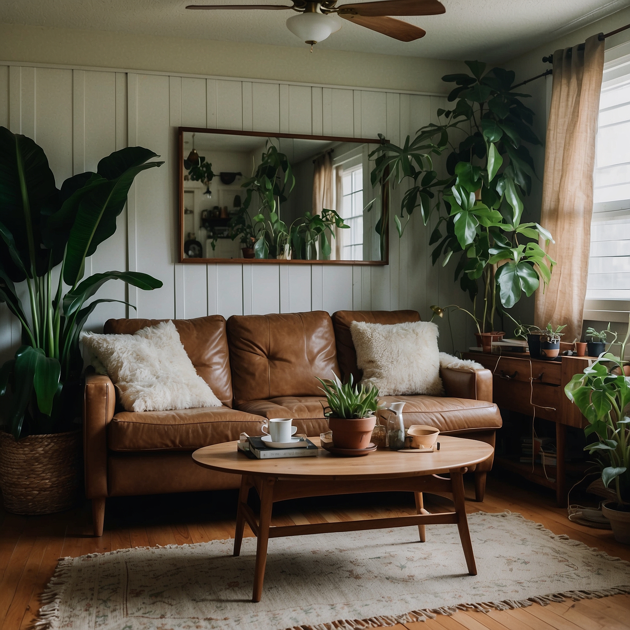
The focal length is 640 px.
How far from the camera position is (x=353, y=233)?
165 inches

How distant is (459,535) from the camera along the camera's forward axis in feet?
8.22

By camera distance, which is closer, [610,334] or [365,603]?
[365,603]

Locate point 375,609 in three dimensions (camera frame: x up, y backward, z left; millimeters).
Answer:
(-952, -2076, -197)

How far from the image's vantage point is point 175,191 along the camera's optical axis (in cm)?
384

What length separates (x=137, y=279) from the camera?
3299 mm

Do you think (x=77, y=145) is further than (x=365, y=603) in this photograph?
Yes

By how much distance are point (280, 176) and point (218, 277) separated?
736 mm

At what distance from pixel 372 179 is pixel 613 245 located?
4.71 ft

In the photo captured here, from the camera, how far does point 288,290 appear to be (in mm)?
4074

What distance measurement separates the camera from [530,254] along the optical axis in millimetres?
3533

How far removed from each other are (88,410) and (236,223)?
62.1 inches

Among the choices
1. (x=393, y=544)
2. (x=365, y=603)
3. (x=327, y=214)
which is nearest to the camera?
(x=365, y=603)

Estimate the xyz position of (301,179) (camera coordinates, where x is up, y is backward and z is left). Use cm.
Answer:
(85, -401, 8)

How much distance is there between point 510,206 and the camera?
3883mm

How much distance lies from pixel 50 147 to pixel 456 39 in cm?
250

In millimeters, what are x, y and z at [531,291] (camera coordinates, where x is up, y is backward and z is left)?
(129, -3531, -1193)

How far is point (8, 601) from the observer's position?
213cm

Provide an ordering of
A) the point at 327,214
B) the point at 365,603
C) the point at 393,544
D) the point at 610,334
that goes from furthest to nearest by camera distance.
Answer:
the point at 327,214 → the point at 610,334 → the point at 393,544 → the point at 365,603

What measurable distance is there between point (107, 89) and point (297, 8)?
161 centimetres

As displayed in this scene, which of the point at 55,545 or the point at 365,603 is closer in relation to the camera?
the point at 365,603

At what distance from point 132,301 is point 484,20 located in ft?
8.48

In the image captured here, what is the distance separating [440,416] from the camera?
3170 mm
